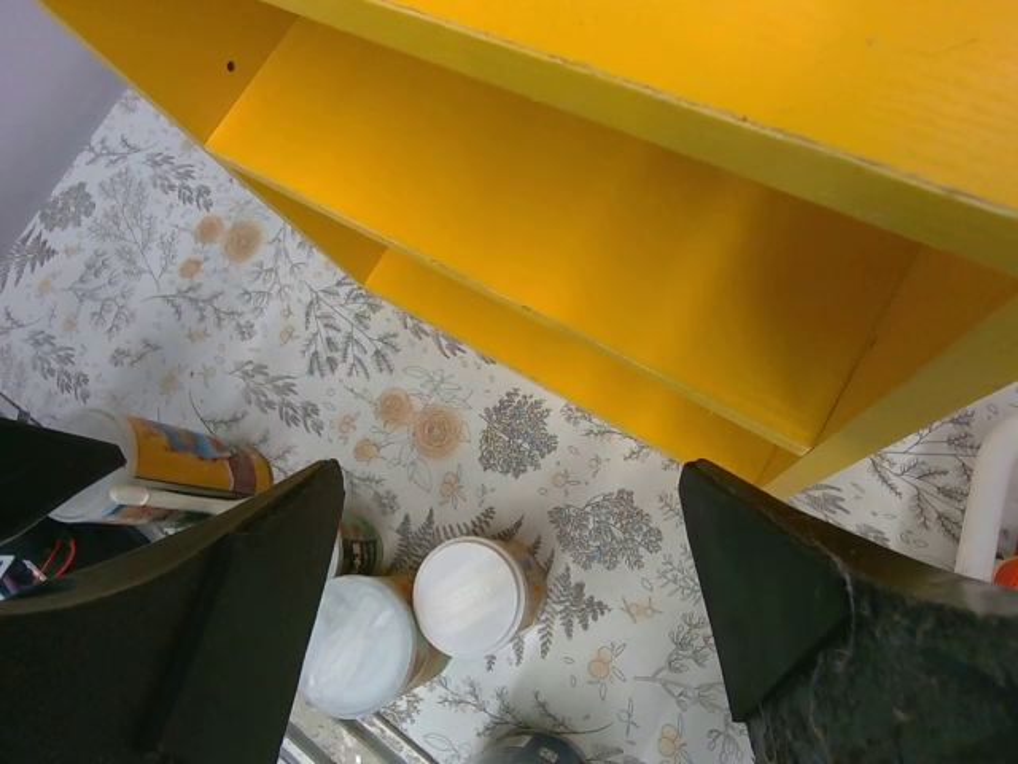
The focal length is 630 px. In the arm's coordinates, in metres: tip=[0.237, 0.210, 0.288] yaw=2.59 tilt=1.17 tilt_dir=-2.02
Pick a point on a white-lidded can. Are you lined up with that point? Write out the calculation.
White-lidded can: pixel (479, 588)
Where the gripper would land if it went straight down: (620, 531)
Offset right in the picture ≈ -0.073 m
Offset up in the picture ≈ -0.034 m
Picture right, in the arm's axes = (cos(yaw), sin(yaw)) = (cos(2.59), sin(2.59)) = (-0.852, 0.524)
Picture up, in the arm's axes = (-sin(yaw), cos(yaw)) = (-0.524, -0.852)
Move = offset right × picture right + offset up × picture up = -0.073 × (-0.852, 0.524) + (-0.034) × (-0.524, -0.852) = (0.080, -0.009) m
New position = tip + move = (0.237, 0.210) + (0.080, -0.009) = (0.317, 0.201) m
Distance to move = √(0.080² + (-0.009)²) = 0.081 m
Lined up (within 0.02 m)? 0.081 ≥ 0.02, so no
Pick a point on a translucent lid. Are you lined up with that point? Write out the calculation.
Translucent lid: pixel (358, 659)
Where the gripper would land if it went straight down: (620, 531)
Offset right in the picture ≈ -0.139 m
Offset up in the picture ≈ -0.072 m
Picture right, in the arm's axes = (cos(yaw), sin(yaw)) = (cos(2.59), sin(2.59)) = (-0.852, 0.524)
Picture up, in the arm's axes = (-sin(yaw), cos(yaw)) = (-0.524, -0.852)
Move = offset right × picture right + offset up × picture up = -0.139 × (-0.852, 0.524) + (-0.072) × (-0.524, -0.852) = (0.156, -0.011) m
New position = tip + move = (0.237, 0.210) + (0.156, -0.011) = (0.393, 0.199) m
Distance to move = √(0.156² + (-0.011)²) = 0.156 m
Lined up (within 0.02 m)? 0.156 ≥ 0.02, so no
